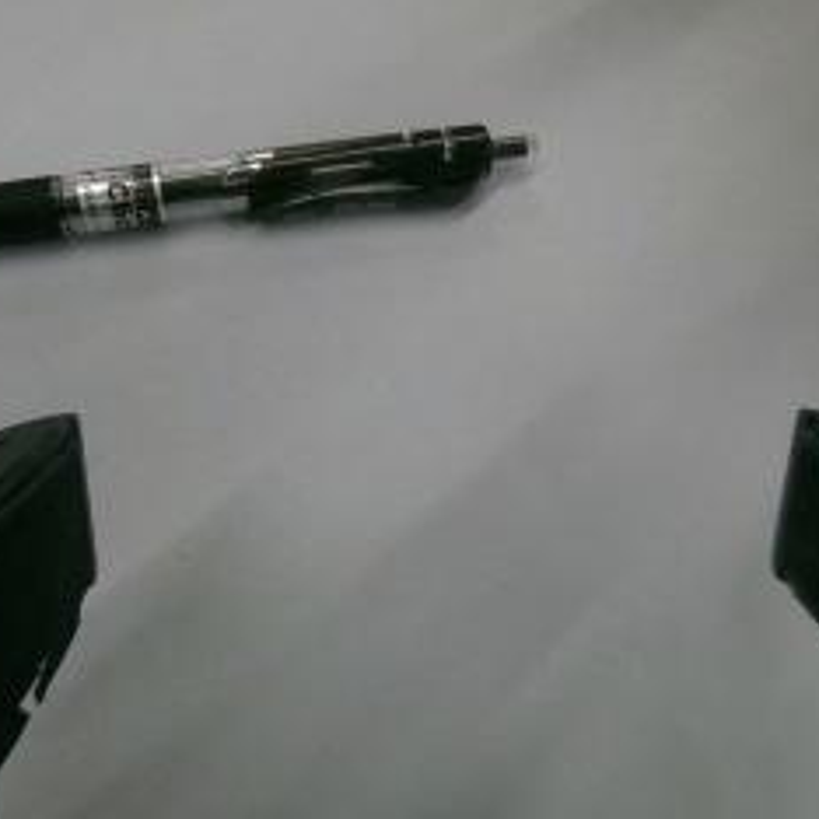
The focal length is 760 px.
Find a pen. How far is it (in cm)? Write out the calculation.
Pixel: (418, 169)
Edges: (140, 164), (147, 227)
Span in pixels = √((147 − 140)² + (227 − 164)²) = 63 px
Physical span ≈ 1.2 cm
Depth = focal length × physical span / span in pixels = 760 × 1.2 / 63 = 14.5 cm
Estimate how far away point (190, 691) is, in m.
0.115
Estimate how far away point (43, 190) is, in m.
0.143
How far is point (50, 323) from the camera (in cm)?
14.2
